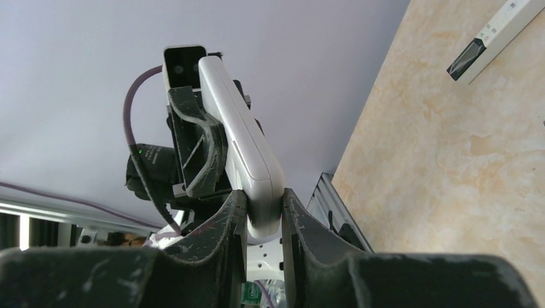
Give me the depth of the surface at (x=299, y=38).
The surface at (x=299, y=38) lies at roughly 0.632 m from the camera.
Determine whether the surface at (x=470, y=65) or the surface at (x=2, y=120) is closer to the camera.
Comparing how far the surface at (x=470, y=65) and the surface at (x=2, y=120) are from the camera, the nearer is the surface at (x=470, y=65).
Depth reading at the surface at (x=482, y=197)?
The camera sees the surface at (x=482, y=197) at a depth of 0.329 m.
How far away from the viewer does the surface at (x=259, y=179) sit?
The surface at (x=259, y=179) sits 0.122 m from the camera.
